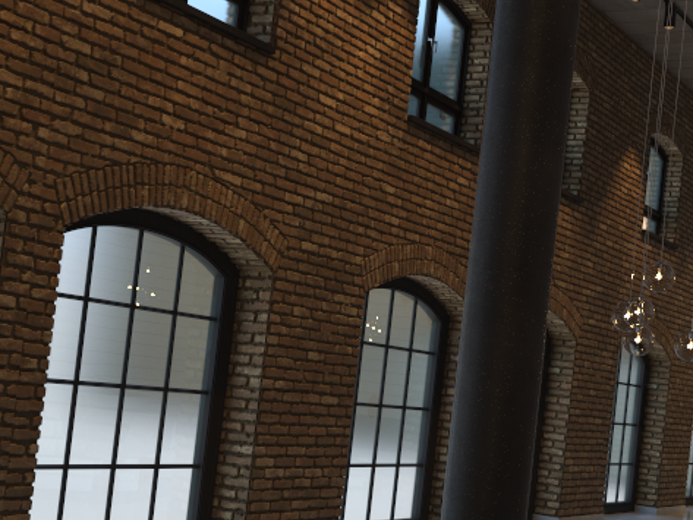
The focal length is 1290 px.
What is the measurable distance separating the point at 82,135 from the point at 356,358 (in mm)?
3890

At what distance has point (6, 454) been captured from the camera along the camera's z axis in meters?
7.57

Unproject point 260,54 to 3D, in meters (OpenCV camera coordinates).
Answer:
(-0.64, -1.52, 9.61)

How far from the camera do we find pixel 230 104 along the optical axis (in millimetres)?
9326

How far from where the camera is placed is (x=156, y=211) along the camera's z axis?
911cm

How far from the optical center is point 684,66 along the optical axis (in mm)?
17729

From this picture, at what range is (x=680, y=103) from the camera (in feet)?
60.9

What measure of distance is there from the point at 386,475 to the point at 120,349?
4234 millimetres

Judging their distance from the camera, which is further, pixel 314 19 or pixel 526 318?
pixel 314 19

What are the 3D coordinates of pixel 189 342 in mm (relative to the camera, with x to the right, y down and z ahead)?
(-1180, 618, 9658)

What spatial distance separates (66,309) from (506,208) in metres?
3.81

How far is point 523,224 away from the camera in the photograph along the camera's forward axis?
570 centimetres

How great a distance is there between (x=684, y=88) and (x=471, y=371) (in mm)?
13994

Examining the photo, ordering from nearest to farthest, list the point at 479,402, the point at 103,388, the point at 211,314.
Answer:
the point at 479,402, the point at 103,388, the point at 211,314

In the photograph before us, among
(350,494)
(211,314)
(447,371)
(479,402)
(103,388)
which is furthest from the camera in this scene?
(447,371)

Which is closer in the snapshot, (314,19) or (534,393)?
(534,393)

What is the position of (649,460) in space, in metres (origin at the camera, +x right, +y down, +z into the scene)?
(4.41, 2.93, 18.93)

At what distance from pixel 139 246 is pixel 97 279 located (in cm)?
48

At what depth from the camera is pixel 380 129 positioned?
443 inches

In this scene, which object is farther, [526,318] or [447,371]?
[447,371]

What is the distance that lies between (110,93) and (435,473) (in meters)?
6.38

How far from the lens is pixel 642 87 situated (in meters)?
17.1

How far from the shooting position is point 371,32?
36.1 ft
